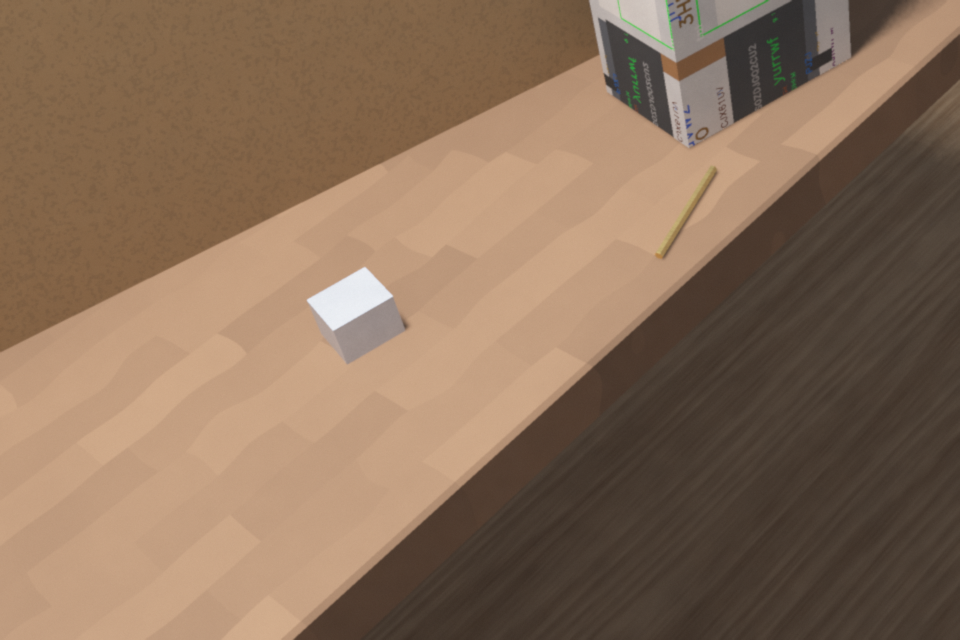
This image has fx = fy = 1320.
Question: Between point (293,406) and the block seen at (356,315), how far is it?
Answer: roughly 4.4 cm

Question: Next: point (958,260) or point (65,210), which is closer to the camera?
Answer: Point (65,210), by the look of it.

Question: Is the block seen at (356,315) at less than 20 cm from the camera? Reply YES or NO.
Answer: NO

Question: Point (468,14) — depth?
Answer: The depth is 62.1 cm.

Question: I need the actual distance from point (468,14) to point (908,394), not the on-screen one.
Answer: Estimated: 81.0 cm.

